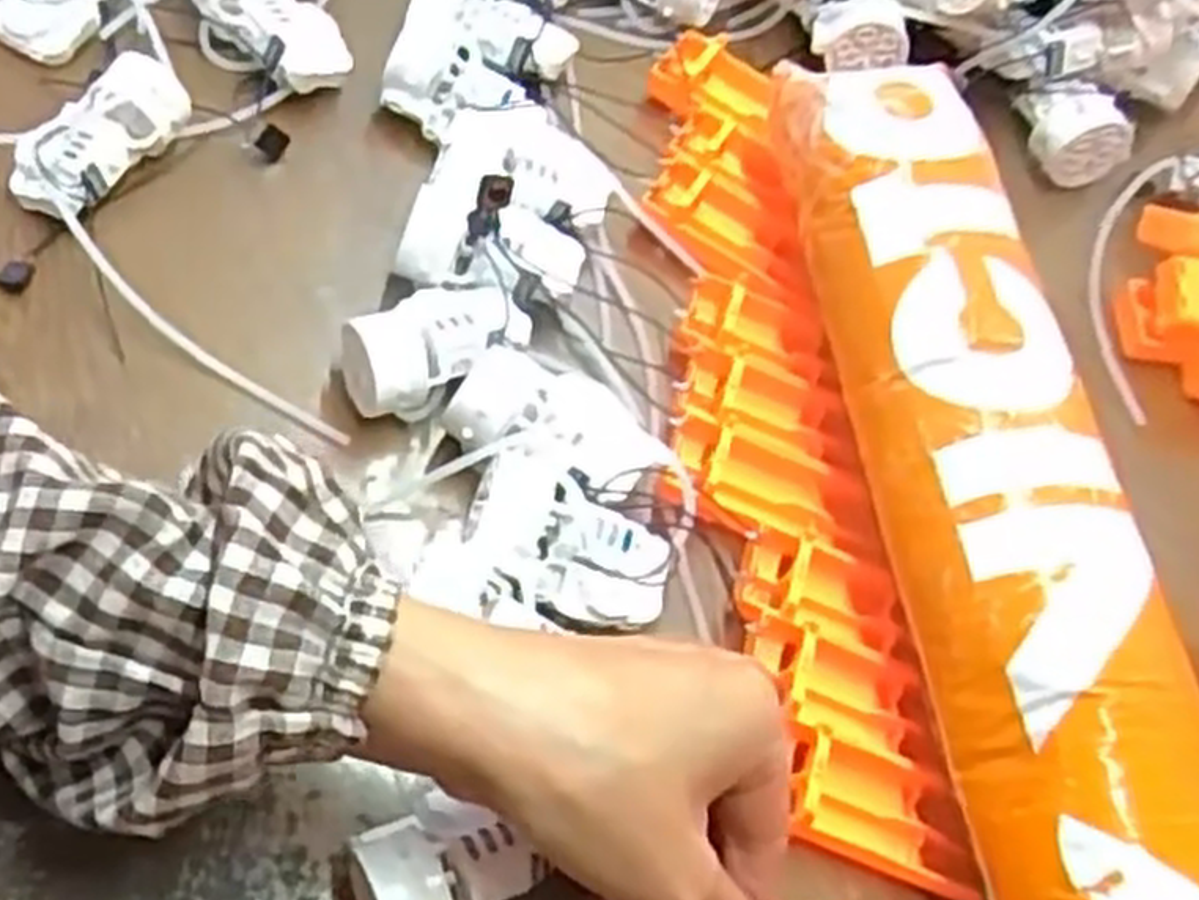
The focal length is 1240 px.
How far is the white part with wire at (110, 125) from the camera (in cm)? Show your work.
Opposite edges: (20, 205), (174, 72)
Actual span ≈ 7.9 cm
Span in the image = √((174 - 20)² + (205 - 72)²) = 203 px
Depth = focal length × actual span / span in the image = 1240 × 7.9 / 203 = 48.3 cm
